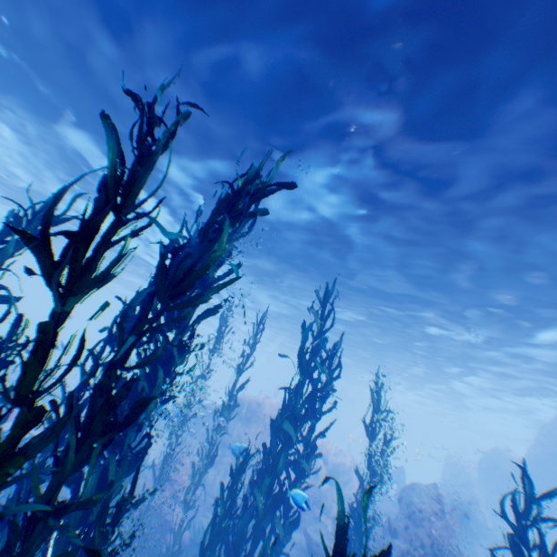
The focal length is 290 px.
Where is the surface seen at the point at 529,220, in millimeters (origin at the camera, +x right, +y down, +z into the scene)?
(7310, -1682, 8452)

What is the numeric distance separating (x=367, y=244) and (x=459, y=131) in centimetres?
576

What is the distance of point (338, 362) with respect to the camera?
25.4 ft

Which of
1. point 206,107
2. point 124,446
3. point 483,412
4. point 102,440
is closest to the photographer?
point 102,440

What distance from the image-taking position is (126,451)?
3720 mm

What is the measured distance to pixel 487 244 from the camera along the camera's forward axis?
32.4 ft

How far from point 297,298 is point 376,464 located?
557 inches

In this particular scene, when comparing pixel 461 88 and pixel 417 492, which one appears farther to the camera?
pixel 417 492

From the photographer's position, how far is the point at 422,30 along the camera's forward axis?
548cm

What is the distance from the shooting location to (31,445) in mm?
2113

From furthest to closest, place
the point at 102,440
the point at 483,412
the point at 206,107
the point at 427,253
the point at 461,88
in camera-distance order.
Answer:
the point at 483,412
the point at 427,253
the point at 206,107
the point at 461,88
the point at 102,440

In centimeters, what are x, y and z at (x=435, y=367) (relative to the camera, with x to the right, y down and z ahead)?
(1387, 791, 2552)

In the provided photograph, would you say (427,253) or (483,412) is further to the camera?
(483,412)

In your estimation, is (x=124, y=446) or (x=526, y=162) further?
(x=526, y=162)

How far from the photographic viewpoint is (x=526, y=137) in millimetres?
6511

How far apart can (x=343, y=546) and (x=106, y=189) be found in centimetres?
371

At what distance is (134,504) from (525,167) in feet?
33.1

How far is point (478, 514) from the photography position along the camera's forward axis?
20.6 m

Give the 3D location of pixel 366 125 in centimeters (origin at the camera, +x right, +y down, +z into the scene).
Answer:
(229, -398, 753)

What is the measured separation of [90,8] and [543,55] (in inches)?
396

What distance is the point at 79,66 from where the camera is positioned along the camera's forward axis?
900cm

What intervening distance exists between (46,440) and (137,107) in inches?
109

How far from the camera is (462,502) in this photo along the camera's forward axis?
21195 millimetres
